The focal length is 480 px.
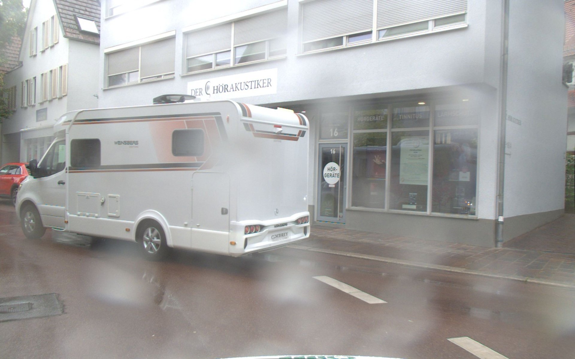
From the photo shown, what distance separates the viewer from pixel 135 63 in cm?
1850

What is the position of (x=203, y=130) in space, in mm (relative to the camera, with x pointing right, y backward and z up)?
(-1431, -7827, 710)

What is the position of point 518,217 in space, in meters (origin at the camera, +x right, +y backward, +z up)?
(5.73, -12.26, -1.00)

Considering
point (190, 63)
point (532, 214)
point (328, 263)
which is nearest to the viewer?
point (328, 263)

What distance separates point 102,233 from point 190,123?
2.89 metres

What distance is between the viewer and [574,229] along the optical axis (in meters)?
13.6

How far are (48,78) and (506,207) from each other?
22.9 m

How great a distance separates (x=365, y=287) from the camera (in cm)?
686

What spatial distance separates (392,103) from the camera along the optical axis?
12.4 metres

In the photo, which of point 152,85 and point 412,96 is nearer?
point 412,96

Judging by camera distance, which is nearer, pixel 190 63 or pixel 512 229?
pixel 512 229

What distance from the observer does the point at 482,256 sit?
31.4 feet

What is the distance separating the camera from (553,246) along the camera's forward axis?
35.7 ft

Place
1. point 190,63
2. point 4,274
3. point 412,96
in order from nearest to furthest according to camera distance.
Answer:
1. point 4,274
2. point 412,96
3. point 190,63

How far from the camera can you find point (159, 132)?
27.2 feet

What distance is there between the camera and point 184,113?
26.3 feet

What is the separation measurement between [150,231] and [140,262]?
1.76 feet

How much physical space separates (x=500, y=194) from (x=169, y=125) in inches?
293

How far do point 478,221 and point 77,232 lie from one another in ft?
28.3

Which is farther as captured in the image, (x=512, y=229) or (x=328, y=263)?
(x=512, y=229)

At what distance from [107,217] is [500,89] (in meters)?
8.77

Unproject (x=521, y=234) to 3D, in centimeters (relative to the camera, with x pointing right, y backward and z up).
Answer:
(590, -1246, -142)

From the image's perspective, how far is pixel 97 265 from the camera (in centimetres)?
897
